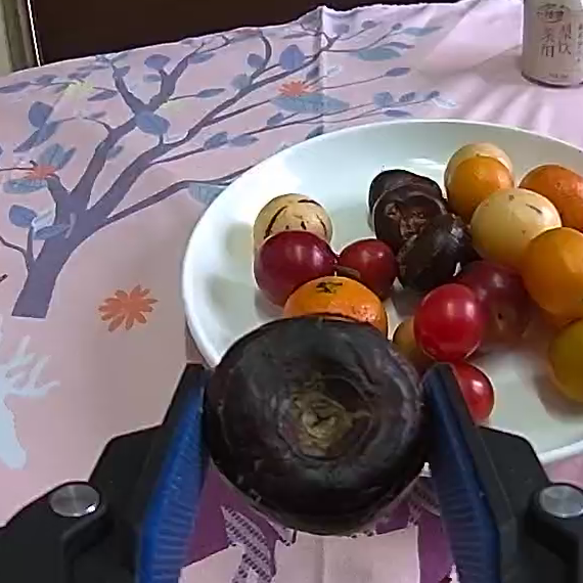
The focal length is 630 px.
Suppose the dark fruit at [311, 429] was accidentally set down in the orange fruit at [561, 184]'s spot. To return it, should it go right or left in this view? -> left
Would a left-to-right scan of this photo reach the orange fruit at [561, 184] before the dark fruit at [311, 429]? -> no
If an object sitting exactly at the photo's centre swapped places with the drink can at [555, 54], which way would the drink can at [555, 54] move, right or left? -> left
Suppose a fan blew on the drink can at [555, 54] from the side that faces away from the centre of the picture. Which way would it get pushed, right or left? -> left
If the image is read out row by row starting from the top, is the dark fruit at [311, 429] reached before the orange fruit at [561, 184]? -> no
